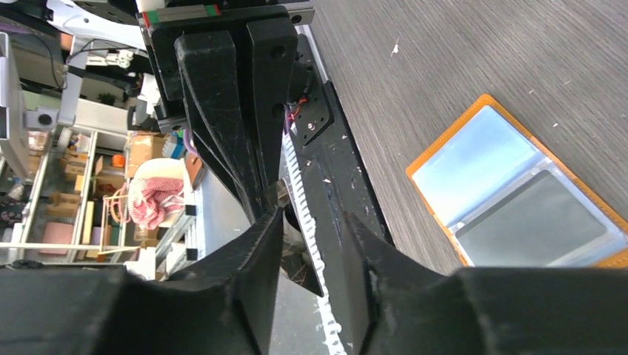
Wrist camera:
whether the spot at pixel (269, 19) is farther from the viewer than the spot at pixel (304, 134)
A) Yes
B) No
Answer: B) No
Which object, the spot at pixel (33, 196) or the spot at pixel (473, 135), has more distance to the camera?
A) the spot at pixel (33, 196)
B) the spot at pixel (473, 135)
Answer: A) the spot at pixel (33, 196)
Relative to the spot at pixel (346, 328), how far back does the spot at pixel (72, 52) sit?
A) 29 centimeters
B) 16 centimeters
Answer: A) 29 centimeters
Please estimate how far the spot at pixel (346, 328) lies from the spot at pixel (473, 135).
A) 164 centimeters
B) 46 centimeters
C) 87 centimeters
D) 24 centimeters
Answer: D) 24 centimeters
From where this photo was taken, how far away is the spot at pixel (376, 104)?
A) 11 centimeters
B) 21 centimeters
C) 39 centimeters
D) 6 centimeters
Answer: C) 39 centimeters
